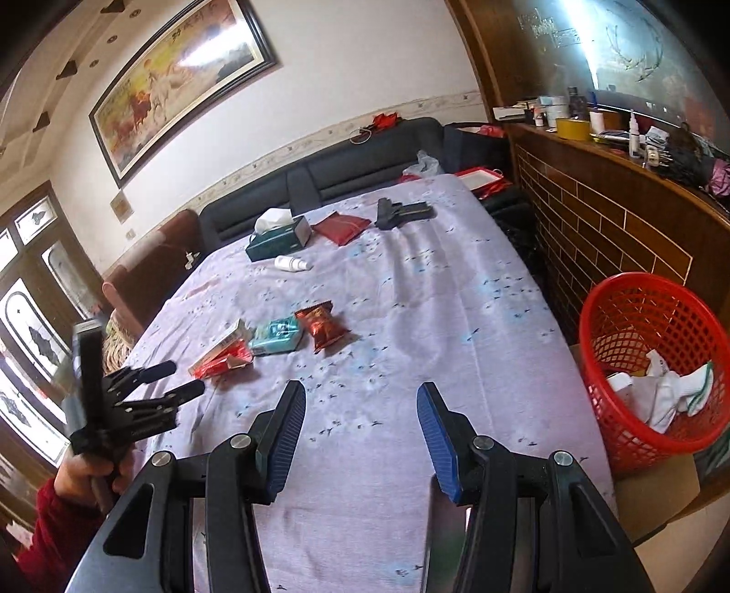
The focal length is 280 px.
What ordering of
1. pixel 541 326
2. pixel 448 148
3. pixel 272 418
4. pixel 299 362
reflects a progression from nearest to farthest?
pixel 272 418 → pixel 541 326 → pixel 299 362 → pixel 448 148

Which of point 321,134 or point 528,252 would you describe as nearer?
point 528,252

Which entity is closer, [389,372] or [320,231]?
[389,372]

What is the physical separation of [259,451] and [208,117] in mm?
2251

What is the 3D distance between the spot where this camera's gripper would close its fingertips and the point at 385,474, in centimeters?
12.0

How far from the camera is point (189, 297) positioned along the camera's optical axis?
0.676 meters

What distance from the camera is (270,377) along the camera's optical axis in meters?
0.333

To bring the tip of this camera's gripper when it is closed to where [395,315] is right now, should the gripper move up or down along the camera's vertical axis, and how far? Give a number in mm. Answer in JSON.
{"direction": "up", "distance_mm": 36}

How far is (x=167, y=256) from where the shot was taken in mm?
1606

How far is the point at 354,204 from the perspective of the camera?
0.721 meters

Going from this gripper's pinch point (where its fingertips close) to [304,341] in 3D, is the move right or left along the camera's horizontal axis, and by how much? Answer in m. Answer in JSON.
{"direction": "left", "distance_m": 0.075}

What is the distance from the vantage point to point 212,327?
0.493 m

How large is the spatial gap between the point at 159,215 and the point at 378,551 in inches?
110.50

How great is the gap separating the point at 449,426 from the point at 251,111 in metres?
2.089

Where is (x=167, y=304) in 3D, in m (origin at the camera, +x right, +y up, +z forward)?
(-0.589, 0.031, 0.712)

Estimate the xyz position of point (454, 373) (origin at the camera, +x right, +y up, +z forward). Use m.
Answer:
(0.089, -0.055, 0.251)

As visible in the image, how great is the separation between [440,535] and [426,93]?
192.5 cm

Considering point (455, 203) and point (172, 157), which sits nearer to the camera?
point (455, 203)

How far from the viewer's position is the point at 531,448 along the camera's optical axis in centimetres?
16.7

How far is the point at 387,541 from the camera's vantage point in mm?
157

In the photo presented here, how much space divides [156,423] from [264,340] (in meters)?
0.192

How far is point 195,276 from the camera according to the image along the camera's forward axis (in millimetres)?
791

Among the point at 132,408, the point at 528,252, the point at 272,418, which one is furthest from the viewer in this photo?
the point at 528,252

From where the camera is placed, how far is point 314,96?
1.358 m

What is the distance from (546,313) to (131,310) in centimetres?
196.5

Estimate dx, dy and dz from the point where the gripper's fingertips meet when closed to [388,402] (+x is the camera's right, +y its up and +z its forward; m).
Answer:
(0.026, -0.046, 0.125)

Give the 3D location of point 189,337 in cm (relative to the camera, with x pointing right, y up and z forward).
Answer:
(-35.1, -4.7, 50.0)
